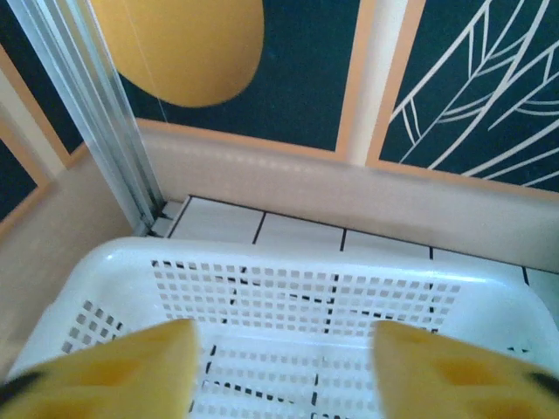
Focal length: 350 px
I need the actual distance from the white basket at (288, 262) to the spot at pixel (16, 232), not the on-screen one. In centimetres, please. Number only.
24.1

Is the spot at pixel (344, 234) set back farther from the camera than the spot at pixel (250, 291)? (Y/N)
Y

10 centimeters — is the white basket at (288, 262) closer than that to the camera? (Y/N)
N

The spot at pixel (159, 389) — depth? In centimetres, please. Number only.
6.7

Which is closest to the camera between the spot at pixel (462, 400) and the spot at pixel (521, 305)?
spot at pixel (462, 400)

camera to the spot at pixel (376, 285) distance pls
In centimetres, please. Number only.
27.6

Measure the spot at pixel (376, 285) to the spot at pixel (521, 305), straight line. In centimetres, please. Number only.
10.1

